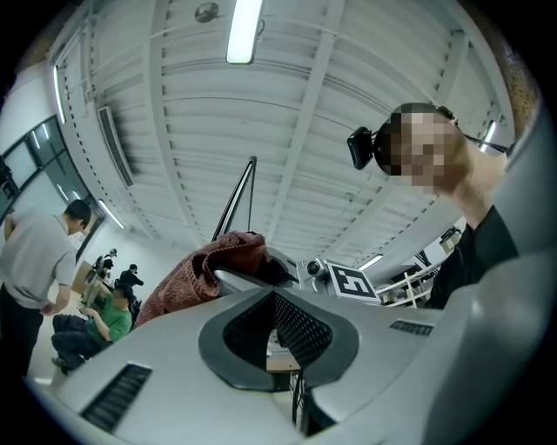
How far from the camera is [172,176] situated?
5.163ft

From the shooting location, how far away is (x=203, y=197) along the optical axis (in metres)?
2.02

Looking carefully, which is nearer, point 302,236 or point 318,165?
point 318,165

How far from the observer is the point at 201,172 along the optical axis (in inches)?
64.72

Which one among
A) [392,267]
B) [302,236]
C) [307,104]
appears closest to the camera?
[307,104]

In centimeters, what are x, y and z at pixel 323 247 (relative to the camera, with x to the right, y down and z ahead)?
(110.8, 64.2, 296.5)

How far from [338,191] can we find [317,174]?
454 mm

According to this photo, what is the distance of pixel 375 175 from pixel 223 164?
2032mm

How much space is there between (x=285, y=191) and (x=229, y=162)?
835 millimetres

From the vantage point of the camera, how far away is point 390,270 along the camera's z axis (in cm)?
338.2

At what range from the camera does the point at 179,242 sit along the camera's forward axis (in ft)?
11.17

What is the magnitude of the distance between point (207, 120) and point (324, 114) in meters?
1.23

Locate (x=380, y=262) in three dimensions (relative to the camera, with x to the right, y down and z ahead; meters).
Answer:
(3.001, 1.209, 3.101)

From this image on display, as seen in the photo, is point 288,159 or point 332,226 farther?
point 332,226

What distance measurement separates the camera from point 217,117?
1117 millimetres

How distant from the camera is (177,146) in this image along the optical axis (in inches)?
52.68

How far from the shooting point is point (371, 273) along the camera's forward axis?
141.09 inches

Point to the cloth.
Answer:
(210, 268)
